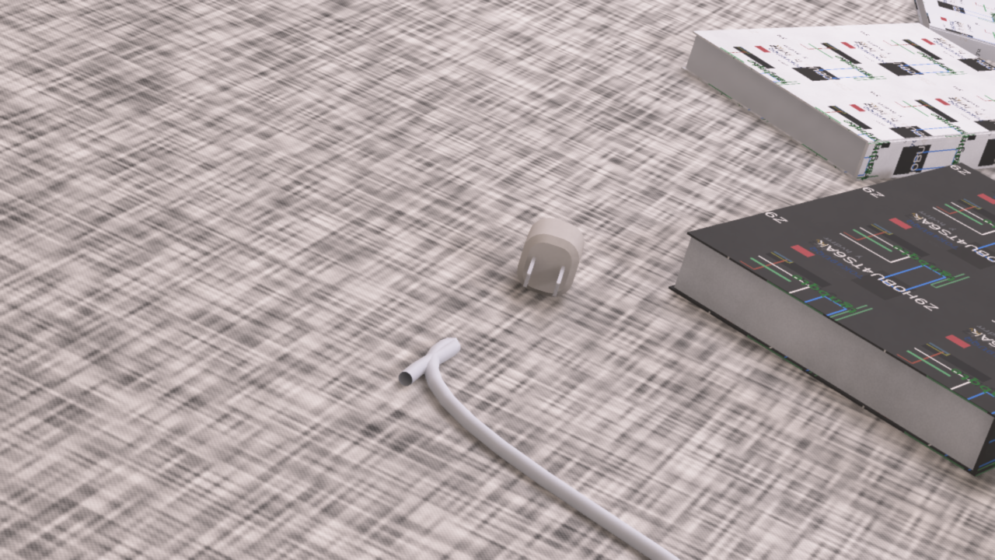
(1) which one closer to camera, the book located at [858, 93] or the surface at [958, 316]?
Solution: The surface at [958, 316].
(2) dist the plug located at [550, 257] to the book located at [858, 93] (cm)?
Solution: 34.8 centimetres.
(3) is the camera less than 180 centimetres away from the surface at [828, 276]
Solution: Yes.
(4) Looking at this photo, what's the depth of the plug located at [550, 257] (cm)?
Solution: 103.9 centimetres.
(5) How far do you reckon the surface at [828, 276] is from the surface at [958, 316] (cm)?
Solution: 5.9 centimetres.
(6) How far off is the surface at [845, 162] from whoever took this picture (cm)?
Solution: 128.1 centimetres.
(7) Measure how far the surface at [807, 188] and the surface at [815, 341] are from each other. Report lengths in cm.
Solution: 21.2 centimetres.
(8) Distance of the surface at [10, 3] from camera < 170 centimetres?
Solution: Yes.
